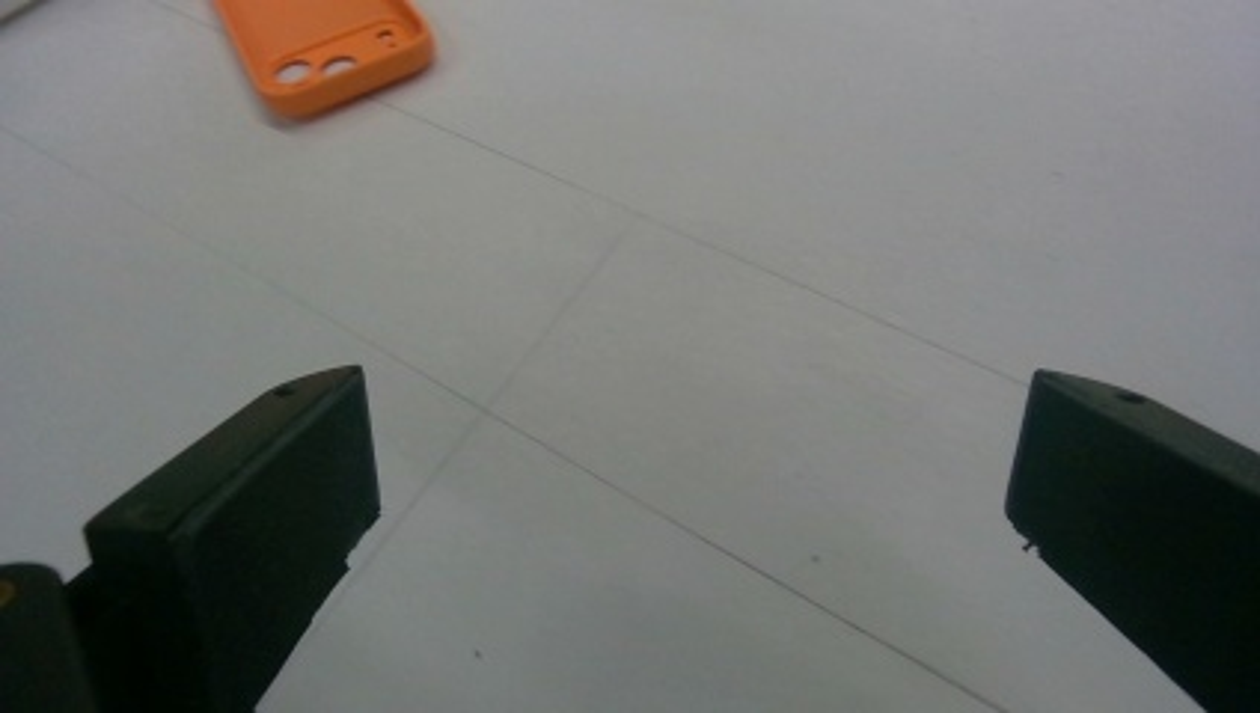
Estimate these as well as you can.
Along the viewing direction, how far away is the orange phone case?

29 centimetres

